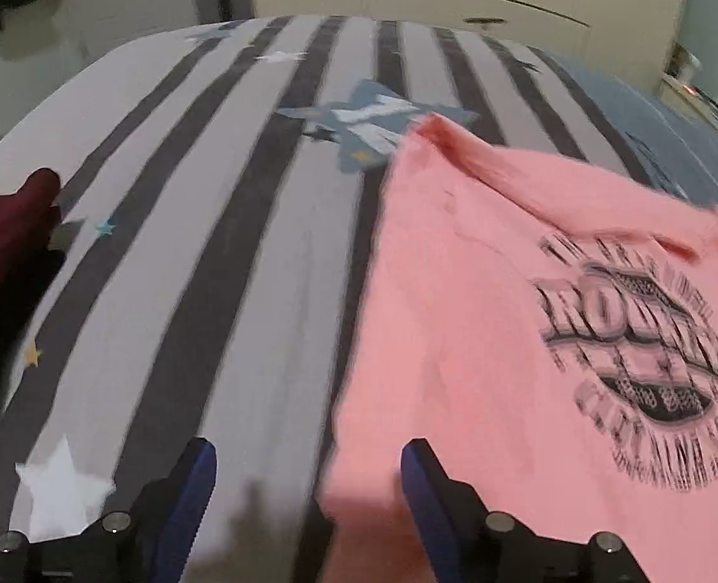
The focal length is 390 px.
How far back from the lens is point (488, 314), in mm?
Close to 202 millimetres.

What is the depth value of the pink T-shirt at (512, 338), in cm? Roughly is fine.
Approximately 19 centimetres.

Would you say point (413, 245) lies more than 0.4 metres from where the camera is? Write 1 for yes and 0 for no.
0

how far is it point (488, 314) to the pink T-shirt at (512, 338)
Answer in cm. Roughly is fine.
About 2 centimetres, straight-line.

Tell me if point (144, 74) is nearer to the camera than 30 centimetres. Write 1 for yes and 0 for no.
0

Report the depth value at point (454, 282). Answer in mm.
It's about 213 millimetres away.

